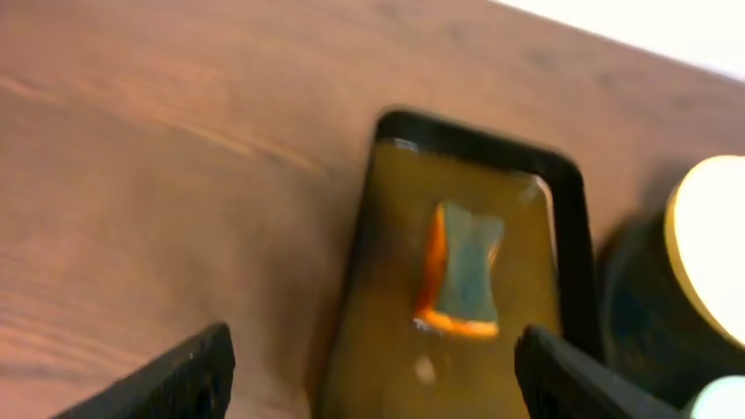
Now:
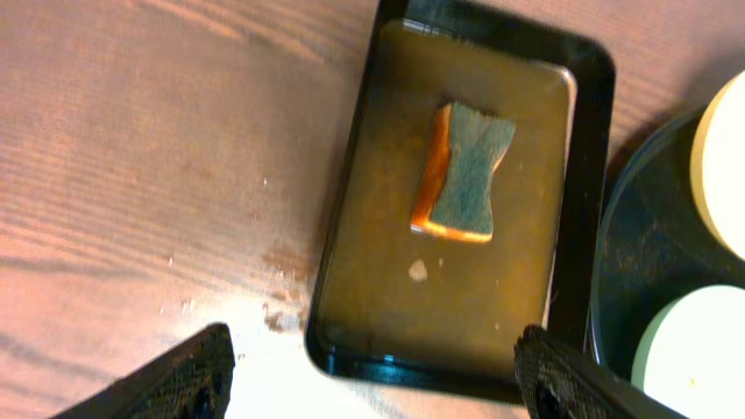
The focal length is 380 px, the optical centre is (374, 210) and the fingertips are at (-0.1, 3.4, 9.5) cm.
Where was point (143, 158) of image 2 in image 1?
[149, 257]
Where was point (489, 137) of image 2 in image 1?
[482, 234]
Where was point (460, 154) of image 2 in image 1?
[457, 248]
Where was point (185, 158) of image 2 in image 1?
[190, 259]
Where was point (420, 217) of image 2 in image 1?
[424, 307]
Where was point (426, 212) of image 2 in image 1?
[430, 302]
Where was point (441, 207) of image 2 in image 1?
[444, 298]
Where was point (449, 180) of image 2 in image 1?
[449, 272]
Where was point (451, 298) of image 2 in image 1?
[462, 401]
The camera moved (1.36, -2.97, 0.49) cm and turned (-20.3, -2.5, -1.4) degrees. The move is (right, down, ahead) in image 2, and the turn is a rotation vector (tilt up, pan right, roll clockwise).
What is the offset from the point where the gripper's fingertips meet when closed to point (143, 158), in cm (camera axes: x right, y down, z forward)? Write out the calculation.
Same point in image 1: (149, 257)
Lens distortion: small
Corrected for the turn = (149, 257) rotated by (20.3, 2.5, 1.4) degrees = (167, 116)
Disparity in y = 116 - 158 = -42 px
Pixels from centre = 116 - 210 = -94 px
Depth = (focal length * move down - pixels from centre * move ahead) / disparity = (380 * (-2.97) - (-94) * 0.49) / (-42) = (-1128.6 - (-46.06)) / (-42) = -1082.54 / (-42) = 25.8 cm
Right of the camera: about -15.9 cm
Down from the camera: about -3.5 cm
Offset = (right, down, depth) - fingertips = (-15.9, -3.5, 25.8) - (-0.1, 3.4, 9.5) = (-15.8, -6.9, 16.3) cm
Between the fingers? no
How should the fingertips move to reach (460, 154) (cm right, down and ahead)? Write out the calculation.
Same point in image 1: (457, 248)
Lens distortion: small
Corrected for the turn = (457, 248) rotated by (20.3, 2.5, 1.4) degrees = (478, 113)
Disparity in y = 113 - 154 = -41 px
Pixels from centre = 113 - 210 = -97 px
Depth = (focal length * move down - pixels from centre * move ahead) / disparity = (380 * (-2.97) - (-97) * 0.49) / (-41) = (-1128.6 - (-47.53)) / (-41) = -1081.07 / (-41) = 26.4 cm
Right of the camera = (x - centre x) * depth / focal length = (460 - 374) * 26.4 / 380 = 6.0 cm
Down from the camera = (y - centre y) * depth / focal length = (154 - 210) * 26.4 / 380 = -3.9 cm
Offset = (right, down, depth) - fingertips = (6.0, -3.9, 26.4) - (-0.1, 3.4, 9.5) = (6.1, -7.3, 16.9) cm
Between the fingers? no
